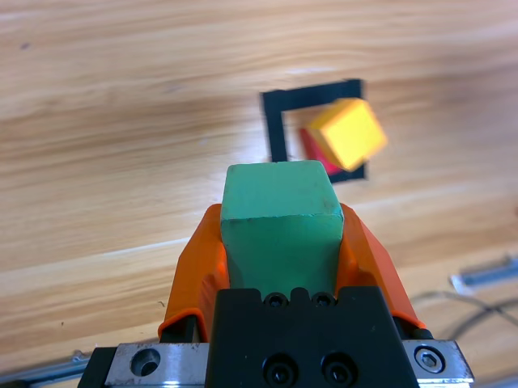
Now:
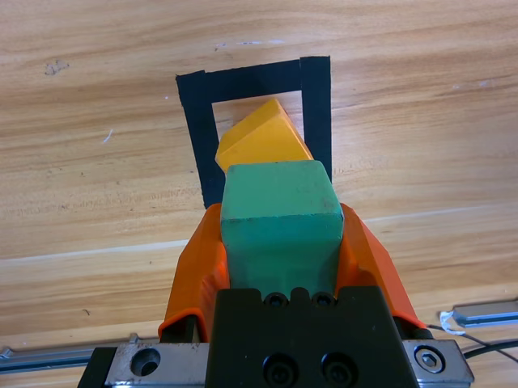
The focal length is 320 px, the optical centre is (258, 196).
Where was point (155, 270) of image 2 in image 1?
hidden
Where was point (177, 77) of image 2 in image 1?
[262, 93]
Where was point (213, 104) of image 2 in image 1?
[281, 112]
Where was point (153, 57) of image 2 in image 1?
[244, 80]
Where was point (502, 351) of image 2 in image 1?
[502, 314]
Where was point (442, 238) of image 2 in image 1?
[445, 211]
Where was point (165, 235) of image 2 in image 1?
hidden
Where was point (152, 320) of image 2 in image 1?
hidden
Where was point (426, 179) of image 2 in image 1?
[429, 164]
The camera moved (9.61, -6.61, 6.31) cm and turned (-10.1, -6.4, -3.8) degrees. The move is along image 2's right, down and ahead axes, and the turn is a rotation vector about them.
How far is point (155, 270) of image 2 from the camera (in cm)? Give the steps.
In image 1: hidden, so can't triangulate
Depth by eye: about 28.6 cm
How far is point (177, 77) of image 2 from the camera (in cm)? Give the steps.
In image 1: (262, 93)
Lens distortion: small
With the camera's turn undone = (262, 93) rotated by (10.1, 6.4, 3.8) degrees = (309, 27)
Parallax in x = 309 - 177 = 132 px
Pixels from centre = 309 - 258 = 51 px
Depth = (focal length * move right - pixels from centre * move ahead) / parallax = (320 * 9.61 - 51 * 6.31) / 132 = (3075.2 - 321.81) / 132 = 2753.39 / 132 = 20.9 cm
